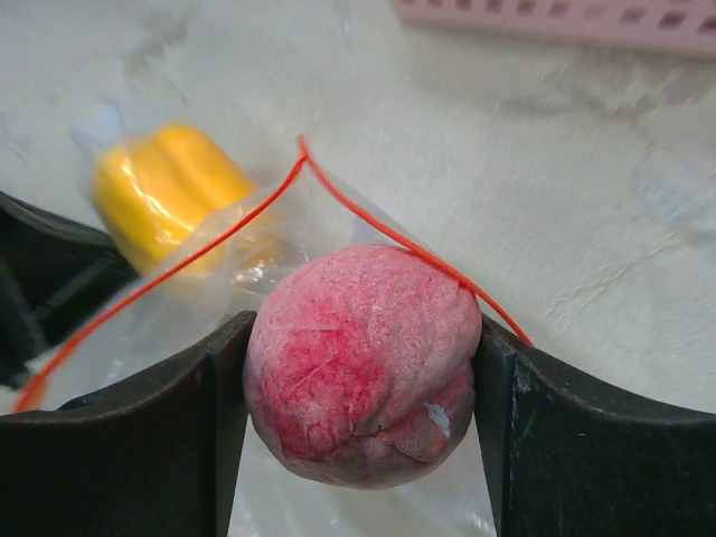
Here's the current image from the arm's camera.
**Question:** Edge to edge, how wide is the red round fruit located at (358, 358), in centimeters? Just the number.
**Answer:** 6.1

